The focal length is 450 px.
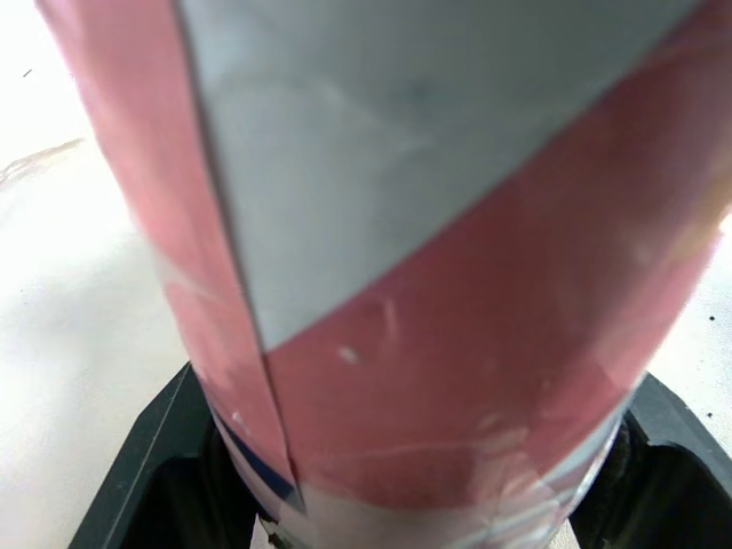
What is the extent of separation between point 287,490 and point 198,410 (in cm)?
1.9

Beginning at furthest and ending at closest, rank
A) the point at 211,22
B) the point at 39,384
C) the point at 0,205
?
1. the point at 0,205
2. the point at 39,384
3. the point at 211,22

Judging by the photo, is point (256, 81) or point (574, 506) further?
point (574, 506)

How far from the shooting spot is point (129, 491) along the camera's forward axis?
59 millimetres

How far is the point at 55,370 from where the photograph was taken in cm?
11.8

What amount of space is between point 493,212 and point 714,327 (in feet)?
0.317

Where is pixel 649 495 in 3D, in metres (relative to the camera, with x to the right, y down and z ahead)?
(0.040, 0.032, 0.063)

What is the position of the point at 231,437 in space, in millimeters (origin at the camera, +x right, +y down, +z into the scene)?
(-20, 24, 65)

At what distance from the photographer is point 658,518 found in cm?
6.3

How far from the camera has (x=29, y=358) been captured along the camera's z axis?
0.397ft

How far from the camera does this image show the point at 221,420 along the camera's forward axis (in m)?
0.065

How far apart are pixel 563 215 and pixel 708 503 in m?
0.043

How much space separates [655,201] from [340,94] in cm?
3.8

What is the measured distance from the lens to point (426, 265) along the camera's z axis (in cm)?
4.8

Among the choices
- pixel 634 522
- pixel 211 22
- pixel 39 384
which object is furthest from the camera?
pixel 39 384

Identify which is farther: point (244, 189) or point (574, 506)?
point (574, 506)

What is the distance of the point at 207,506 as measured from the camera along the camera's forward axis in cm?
6.6

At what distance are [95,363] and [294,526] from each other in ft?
0.274

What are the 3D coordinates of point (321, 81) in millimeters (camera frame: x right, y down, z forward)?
(-4, -19, 45)

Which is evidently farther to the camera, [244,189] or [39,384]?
[39,384]

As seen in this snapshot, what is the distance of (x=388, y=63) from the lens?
4.4 centimetres

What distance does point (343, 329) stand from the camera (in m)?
0.052

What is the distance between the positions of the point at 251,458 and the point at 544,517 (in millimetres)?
44
